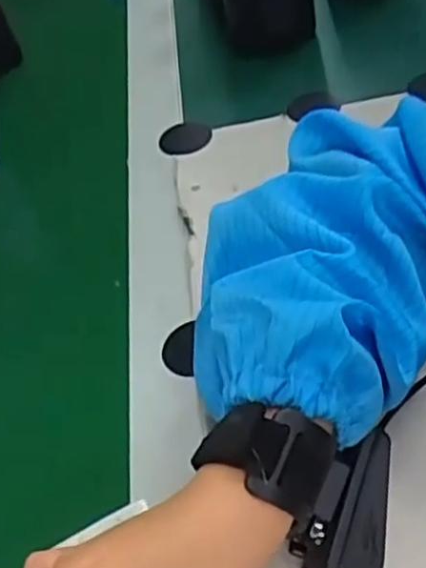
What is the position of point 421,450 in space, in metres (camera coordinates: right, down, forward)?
(0.097, 0.077, 0.313)

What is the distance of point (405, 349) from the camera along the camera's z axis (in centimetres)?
29.2

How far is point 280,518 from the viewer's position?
9.67 inches

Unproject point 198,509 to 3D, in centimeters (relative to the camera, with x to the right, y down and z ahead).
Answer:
(-0.5, 7.8, 23.9)

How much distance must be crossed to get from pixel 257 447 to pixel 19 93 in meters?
0.475

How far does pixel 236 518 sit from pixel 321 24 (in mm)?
468

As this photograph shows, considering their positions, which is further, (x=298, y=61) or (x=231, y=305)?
(x=298, y=61)

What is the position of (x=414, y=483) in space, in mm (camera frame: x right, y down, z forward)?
(90, 90, 302)

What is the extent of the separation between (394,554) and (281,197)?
0.167 m

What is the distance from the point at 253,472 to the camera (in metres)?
0.245

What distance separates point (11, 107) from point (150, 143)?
11.3cm

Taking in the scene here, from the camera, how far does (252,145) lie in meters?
0.512

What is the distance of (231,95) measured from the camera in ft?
1.971

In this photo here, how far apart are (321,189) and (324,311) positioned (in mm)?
84

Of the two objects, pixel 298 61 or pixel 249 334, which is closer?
pixel 249 334

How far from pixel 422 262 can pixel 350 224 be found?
4.1 centimetres

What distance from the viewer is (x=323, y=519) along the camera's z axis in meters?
0.269

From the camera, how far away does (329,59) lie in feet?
2.032

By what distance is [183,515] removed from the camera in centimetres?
23.9

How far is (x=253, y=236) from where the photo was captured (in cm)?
34.0
